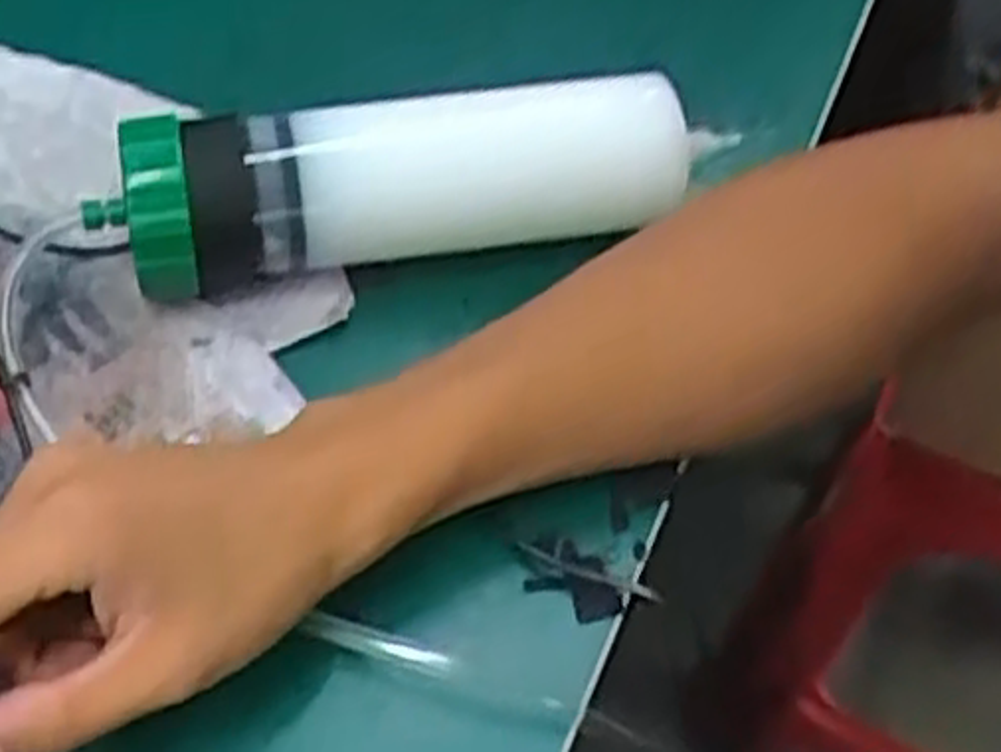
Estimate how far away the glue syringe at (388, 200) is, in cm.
46.0
